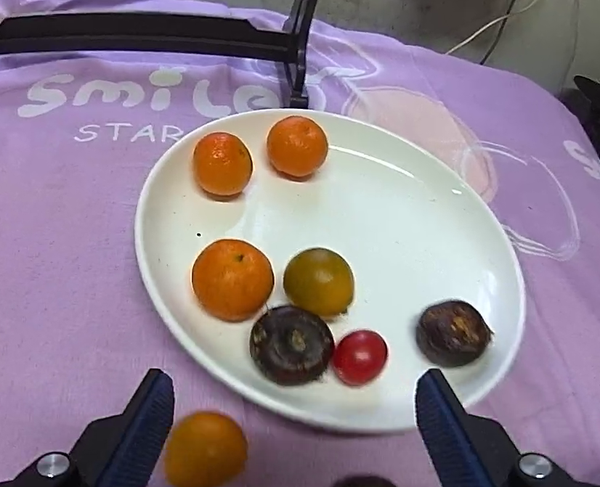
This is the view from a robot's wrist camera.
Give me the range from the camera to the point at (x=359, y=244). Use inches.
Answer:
12.3
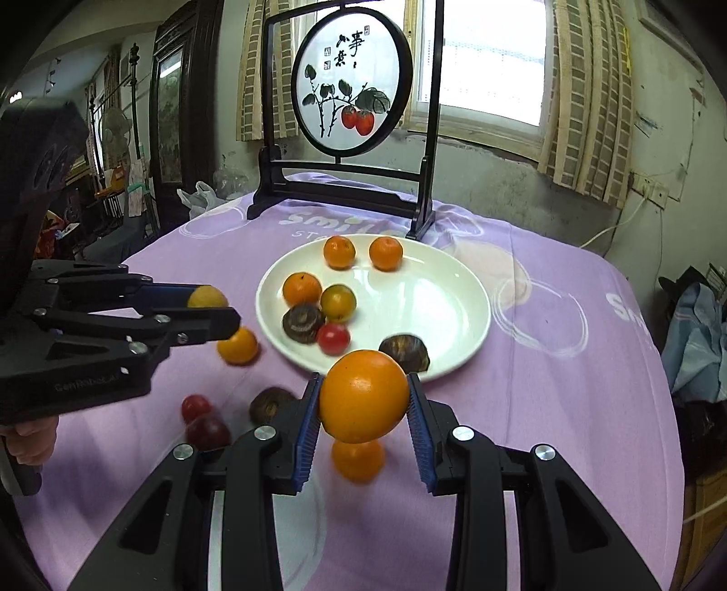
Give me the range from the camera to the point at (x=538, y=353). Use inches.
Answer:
10.5
